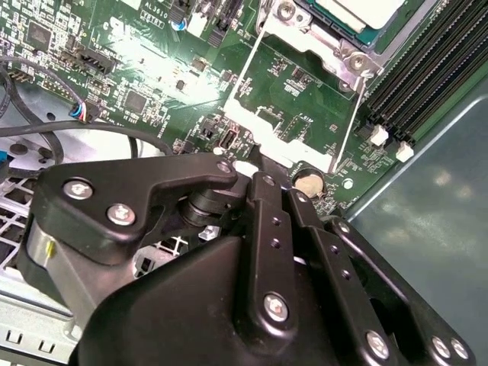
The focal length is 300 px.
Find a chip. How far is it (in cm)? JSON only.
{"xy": [134, 101], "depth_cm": 18.1}
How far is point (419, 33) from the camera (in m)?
0.155
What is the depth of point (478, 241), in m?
0.213
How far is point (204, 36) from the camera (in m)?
0.144
